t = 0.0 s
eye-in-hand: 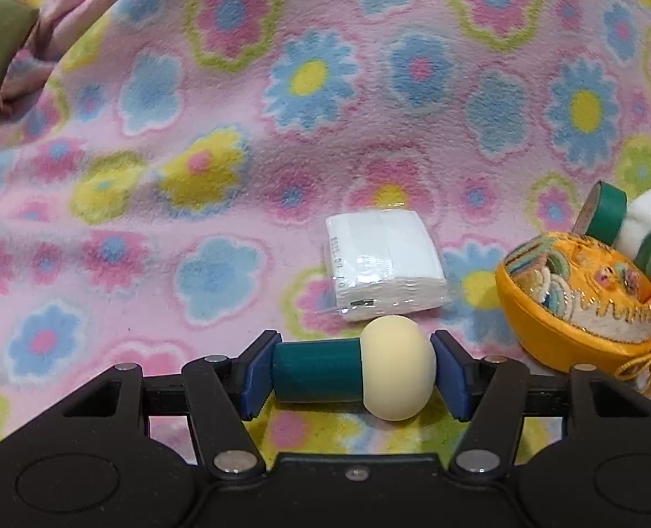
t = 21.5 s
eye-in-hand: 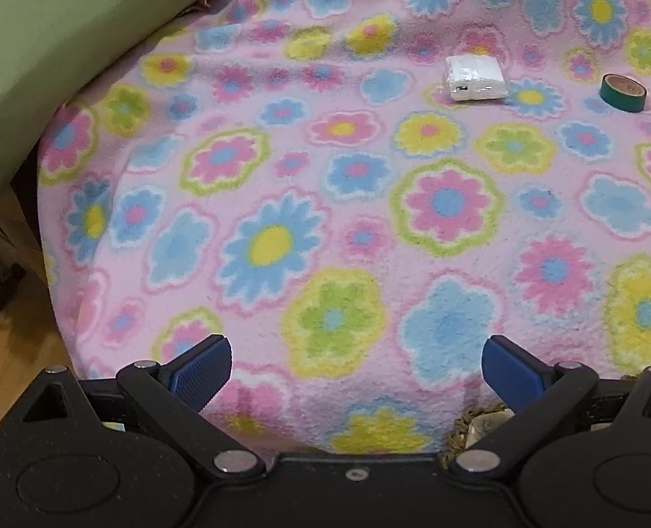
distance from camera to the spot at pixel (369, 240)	226 millimetres
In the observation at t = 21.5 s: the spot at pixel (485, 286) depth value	190 millimetres
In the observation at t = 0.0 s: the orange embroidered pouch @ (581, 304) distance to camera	122 millimetres
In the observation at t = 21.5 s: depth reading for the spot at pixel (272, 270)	228 millimetres
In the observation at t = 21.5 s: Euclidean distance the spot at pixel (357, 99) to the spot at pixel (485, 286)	227 millimetres
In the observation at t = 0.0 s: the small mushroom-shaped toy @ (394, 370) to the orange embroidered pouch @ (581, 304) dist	70 millimetres
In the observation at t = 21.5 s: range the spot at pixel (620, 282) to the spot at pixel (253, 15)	466 millimetres
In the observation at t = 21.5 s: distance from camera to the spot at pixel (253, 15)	424 millimetres
